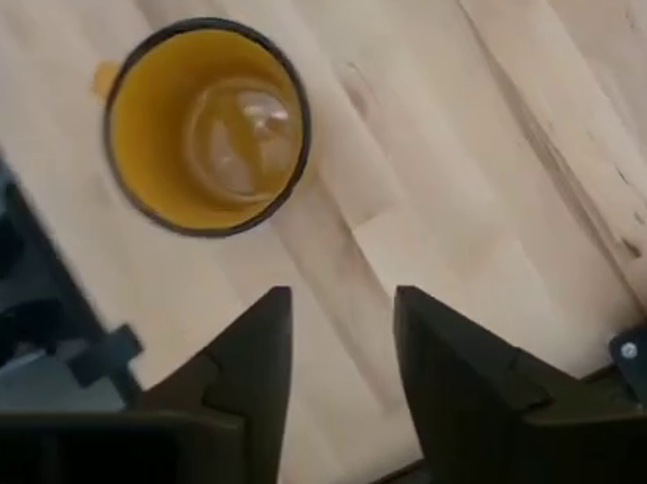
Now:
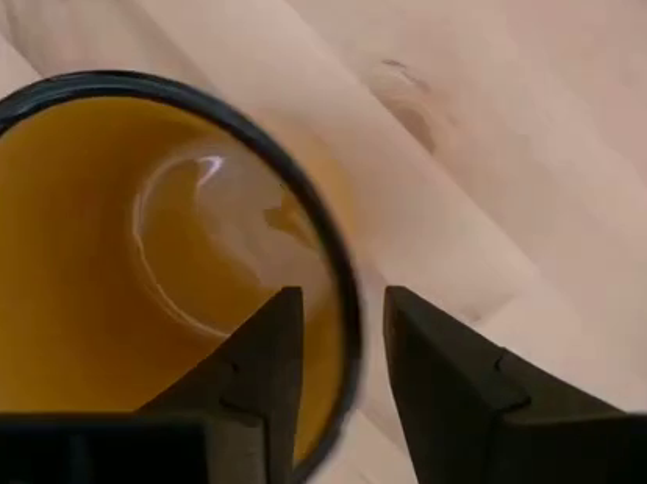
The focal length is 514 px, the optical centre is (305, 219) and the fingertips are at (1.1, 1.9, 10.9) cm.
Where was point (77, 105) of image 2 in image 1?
[211, 33]
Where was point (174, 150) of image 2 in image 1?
[224, 79]
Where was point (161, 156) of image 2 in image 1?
[220, 83]
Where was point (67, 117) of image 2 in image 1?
[201, 42]
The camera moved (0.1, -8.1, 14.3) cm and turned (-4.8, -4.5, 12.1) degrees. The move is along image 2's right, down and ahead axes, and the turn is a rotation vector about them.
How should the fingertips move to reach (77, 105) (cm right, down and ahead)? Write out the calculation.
Same point in image 1: (211, 33)
Lens distortion: small
Corrected for the turn = (211, 33) rotated by (4.8, 4.5, -12.1) degrees = (208, 6)
Disparity in x = 208 - 77 = 131 px
Pixels from centre = 208 - 305 = -97 px
Depth = (focal length * move right - pixels from centre * move ahead) / disparity = (514 * 0.1 - (-97) * 14.3) / 131 = (51.4 - (-1387.1)) / 131 = 1438.5 / 131 = 11.0 cm
Right of the camera = (x - centre x) * depth / focal length = (77 - 305) * 11.0 / 514 = -4.9 cm
Down from the camera = (y - centre y) * depth / focal length = (105 - 219) * 11.0 / 514 = -2.4 cm
Offset = (right, down, depth) - fingertips = (-4.9, -2.4, 11.0) - (1.1, 1.9, 10.9) = (-6.0, -4.3, 0.1) cm
Between the fingers? no
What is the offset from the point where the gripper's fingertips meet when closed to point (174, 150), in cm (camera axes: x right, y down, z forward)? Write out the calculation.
Same point in image 1: (224, 79)
Lens distortion: small
Corrected for the turn = (224, 79) rotated by (4.8, 4.5, -12.1) degrees = (231, 50)
Disparity in y = 50 - 150 = -100 px
Pixels from centre = 50 - 219 = -169 px
Depth = (focal length * move down - pixels from centre * move ahead) / disparity = (514 * (-8.1) - (-169) * 14.3) / (-100) = (-4163.4 - (-2416.7)) / (-100) = -1746.7 / (-100) = 17.5 cm
Right of the camera = (x - centre x) * depth / focal length = (174 - 305) * 17.5 / 514 = -4.5 cm
Down from the camera = (y - centre y) * depth / focal length = (150 - 219) * 17.5 / 514 = -2.3 cm
Offset = (right, down, depth) - fingertips = (-4.5, -2.3, 17.5) - (1.1, 1.9, 10.9) = (-5.6, -4.2, 6.6) cm
Between the fingers? no
